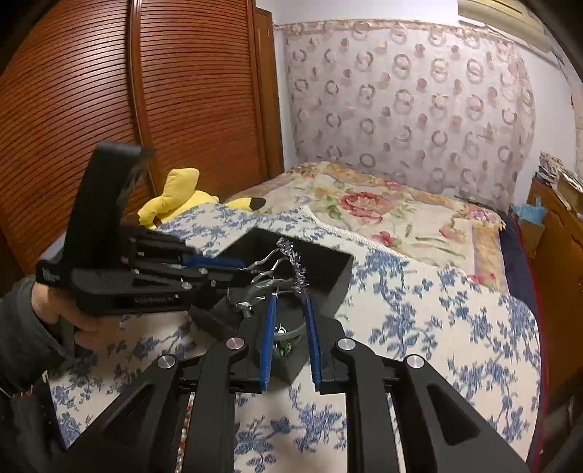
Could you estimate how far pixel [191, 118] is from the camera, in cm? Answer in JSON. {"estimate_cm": 81.8}
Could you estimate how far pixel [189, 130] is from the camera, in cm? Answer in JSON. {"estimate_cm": 83.8}
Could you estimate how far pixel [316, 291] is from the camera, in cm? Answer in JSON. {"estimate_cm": 25.2}
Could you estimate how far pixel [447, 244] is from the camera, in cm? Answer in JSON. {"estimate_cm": 73.7}
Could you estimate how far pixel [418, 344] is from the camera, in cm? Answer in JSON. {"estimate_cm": 18.3}
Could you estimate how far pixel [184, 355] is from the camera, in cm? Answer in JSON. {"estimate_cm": 19.4}
